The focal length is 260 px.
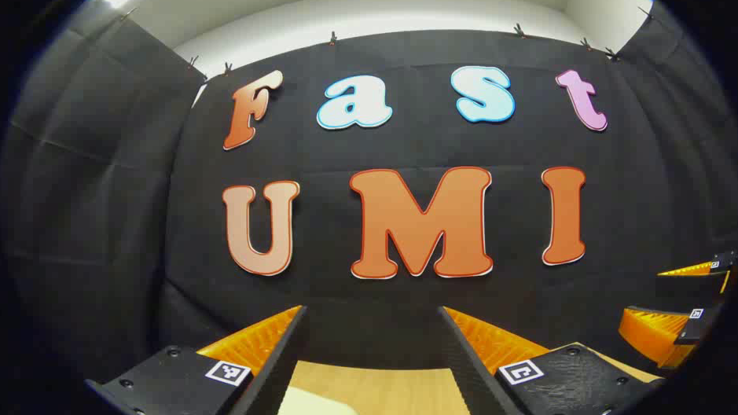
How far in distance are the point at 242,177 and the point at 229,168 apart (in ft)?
0.270

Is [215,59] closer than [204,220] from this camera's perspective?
No

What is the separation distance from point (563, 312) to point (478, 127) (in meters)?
0.690

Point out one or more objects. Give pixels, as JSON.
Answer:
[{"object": "wooden worktop", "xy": [403, 401]}]

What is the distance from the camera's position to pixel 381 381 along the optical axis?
22.73 inches

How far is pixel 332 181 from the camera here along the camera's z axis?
0.680 metres

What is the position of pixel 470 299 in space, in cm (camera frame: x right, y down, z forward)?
(27.6, 28.7, 60.3)

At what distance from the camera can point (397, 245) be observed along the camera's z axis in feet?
2.102

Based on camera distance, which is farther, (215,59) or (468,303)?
(215,59)

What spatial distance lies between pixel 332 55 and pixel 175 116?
779 mm

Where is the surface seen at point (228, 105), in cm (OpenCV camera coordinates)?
(-57.3, -46.1, 81.6)

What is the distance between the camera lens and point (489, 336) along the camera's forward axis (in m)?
0.097

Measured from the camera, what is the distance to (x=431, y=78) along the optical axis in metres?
0.663

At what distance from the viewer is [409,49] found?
2.245 ft

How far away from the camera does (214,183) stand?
768 mm

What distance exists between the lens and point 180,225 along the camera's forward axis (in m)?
0.775

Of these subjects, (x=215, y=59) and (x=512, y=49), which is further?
(x=215, y=59)

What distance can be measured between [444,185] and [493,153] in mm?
179
